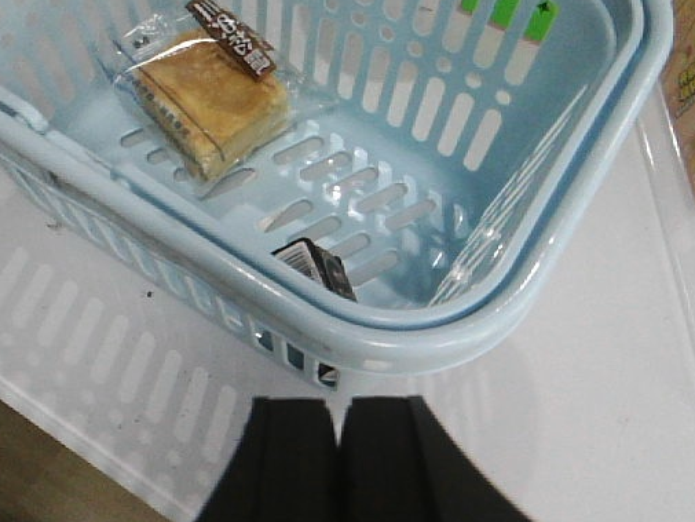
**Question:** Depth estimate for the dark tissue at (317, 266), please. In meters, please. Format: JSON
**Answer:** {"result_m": 0.356}

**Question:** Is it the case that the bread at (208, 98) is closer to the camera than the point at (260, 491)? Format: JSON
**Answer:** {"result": false}

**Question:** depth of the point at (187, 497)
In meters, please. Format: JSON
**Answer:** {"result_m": 0.358}

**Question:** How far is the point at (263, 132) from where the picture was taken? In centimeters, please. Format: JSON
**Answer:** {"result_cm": 43.0}

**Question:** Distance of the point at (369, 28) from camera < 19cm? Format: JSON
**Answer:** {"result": false}

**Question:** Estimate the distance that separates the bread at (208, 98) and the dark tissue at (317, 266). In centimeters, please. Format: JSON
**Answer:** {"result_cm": 13.3}

